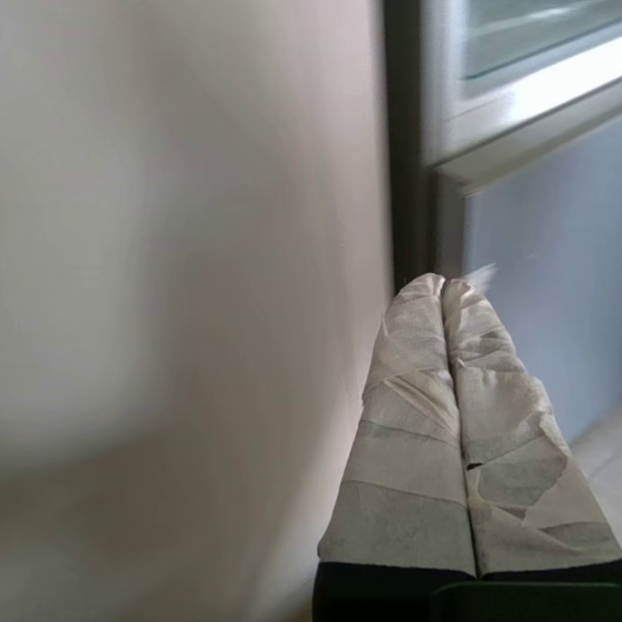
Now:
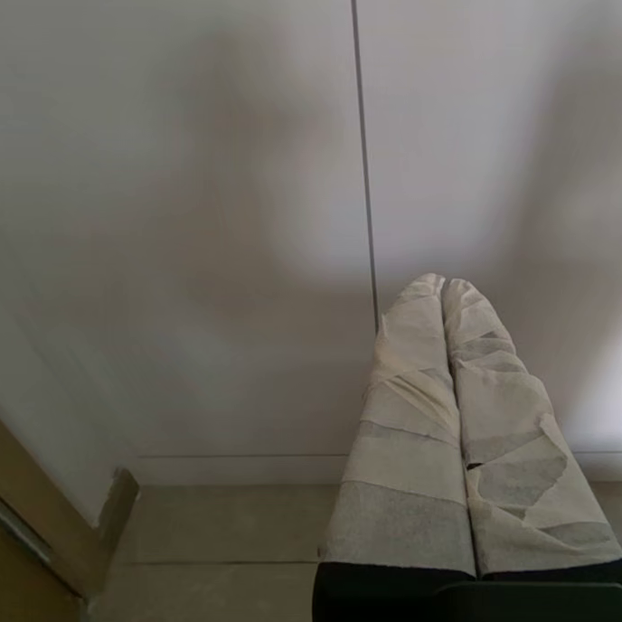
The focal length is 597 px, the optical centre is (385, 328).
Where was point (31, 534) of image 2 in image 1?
out of view
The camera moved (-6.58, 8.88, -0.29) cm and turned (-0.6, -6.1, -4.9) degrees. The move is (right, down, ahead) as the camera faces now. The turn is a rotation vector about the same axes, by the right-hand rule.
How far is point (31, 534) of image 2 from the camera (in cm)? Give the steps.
Match in image 1: out of view, so can't triangulate
Estimated depth ~ 79.8 cm
